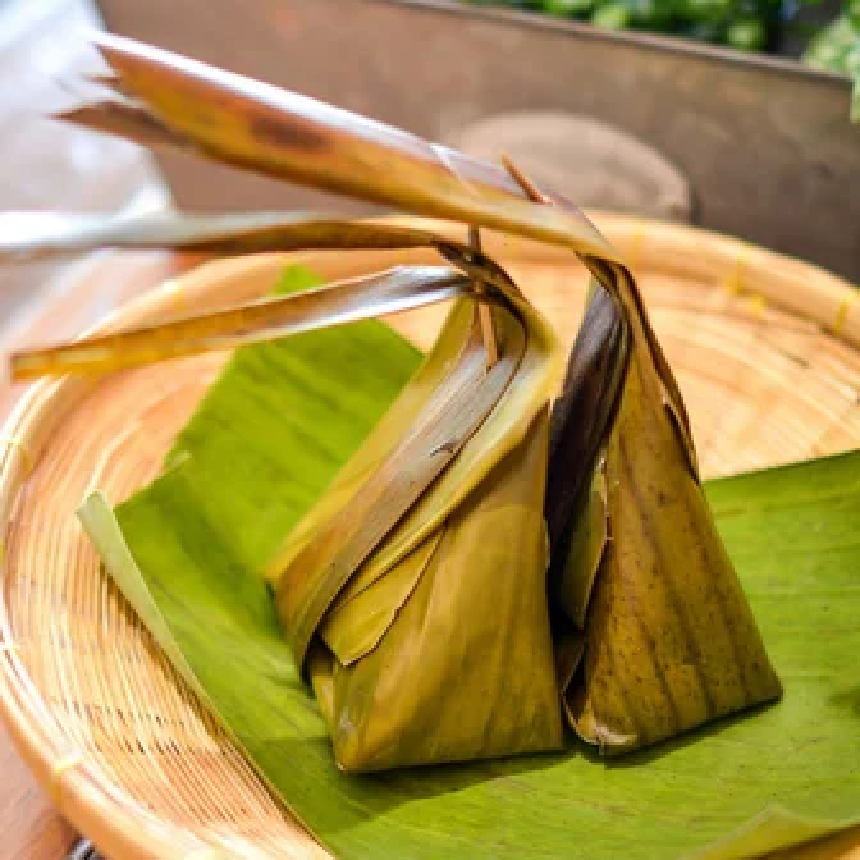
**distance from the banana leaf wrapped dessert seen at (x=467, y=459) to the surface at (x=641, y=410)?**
3.1 cm

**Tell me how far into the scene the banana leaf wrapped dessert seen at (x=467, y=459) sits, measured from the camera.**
36.2 cm

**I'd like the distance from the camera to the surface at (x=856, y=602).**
40.0 cm

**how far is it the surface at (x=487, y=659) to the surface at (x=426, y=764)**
2.4 cm

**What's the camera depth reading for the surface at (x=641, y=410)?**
36.2 cm

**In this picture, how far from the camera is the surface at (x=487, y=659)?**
36.8 cm

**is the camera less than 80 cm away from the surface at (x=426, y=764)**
Yes

